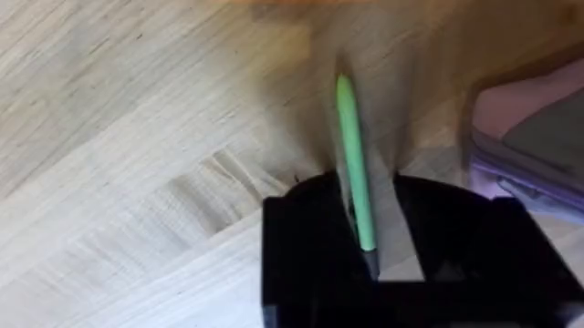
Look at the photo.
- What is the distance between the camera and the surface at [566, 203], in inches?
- 5.8 in
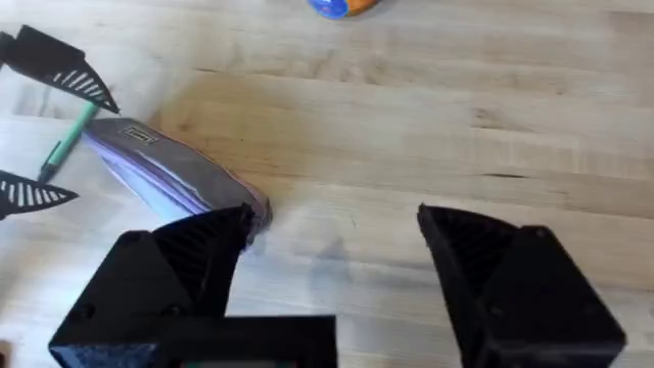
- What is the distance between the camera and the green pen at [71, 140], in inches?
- 19.0 in
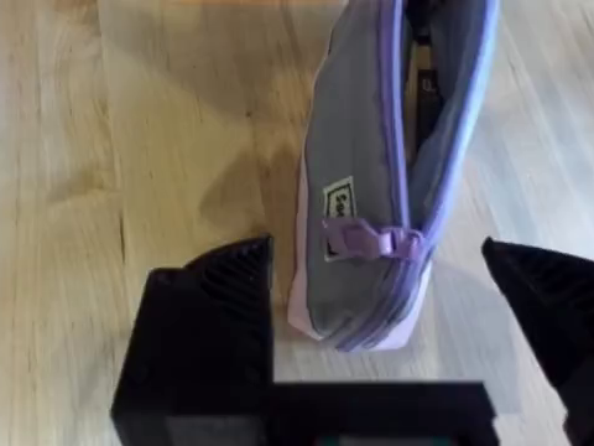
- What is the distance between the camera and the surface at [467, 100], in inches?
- 7.8 in
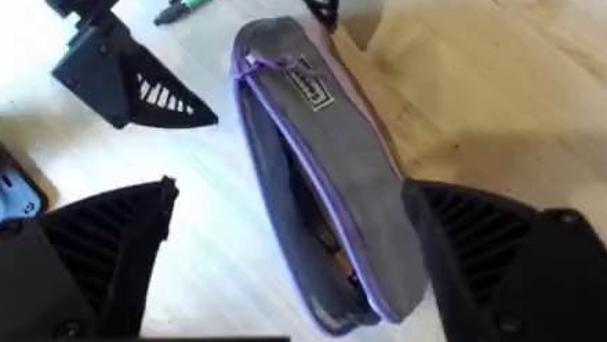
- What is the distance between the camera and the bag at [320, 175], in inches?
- 11.8 in
